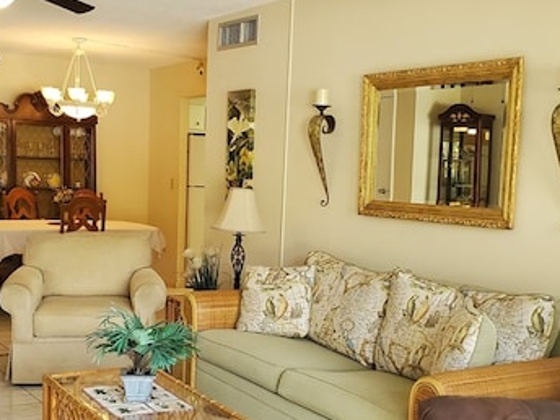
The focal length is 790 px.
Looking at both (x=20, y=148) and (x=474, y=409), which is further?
(x=20, y=148)

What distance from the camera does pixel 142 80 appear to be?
8789 millimetres

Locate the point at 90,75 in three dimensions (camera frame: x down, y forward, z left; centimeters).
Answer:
(-141, 849, 201)

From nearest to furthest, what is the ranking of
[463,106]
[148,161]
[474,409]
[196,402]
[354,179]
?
[474,409]
[196,402]
[463,106]
[354,179]
[148,161]

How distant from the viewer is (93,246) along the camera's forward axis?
512 centimetres

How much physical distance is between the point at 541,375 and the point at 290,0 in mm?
3038

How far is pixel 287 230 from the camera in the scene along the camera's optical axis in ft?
16.6

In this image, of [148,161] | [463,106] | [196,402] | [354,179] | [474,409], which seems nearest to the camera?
[474,409]

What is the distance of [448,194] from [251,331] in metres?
1.21

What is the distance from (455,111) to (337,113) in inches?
36.7

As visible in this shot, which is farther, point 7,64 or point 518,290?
point 7,64

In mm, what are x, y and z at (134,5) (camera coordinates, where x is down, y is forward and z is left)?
(-1356, 5389, 973)

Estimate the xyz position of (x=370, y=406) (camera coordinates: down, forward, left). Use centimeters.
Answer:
(74, 296, -34)

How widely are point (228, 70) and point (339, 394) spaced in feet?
10.3

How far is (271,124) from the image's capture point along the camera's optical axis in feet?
17.1

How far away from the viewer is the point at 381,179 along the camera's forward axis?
4.32 metres

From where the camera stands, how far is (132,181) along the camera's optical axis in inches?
346

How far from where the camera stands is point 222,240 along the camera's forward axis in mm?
5775

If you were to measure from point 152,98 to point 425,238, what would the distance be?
17.7ft

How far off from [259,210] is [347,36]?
1.32 meters

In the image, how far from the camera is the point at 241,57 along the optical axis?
18.1 ft

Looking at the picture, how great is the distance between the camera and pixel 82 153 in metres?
8.21

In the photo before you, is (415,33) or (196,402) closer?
(196,402)
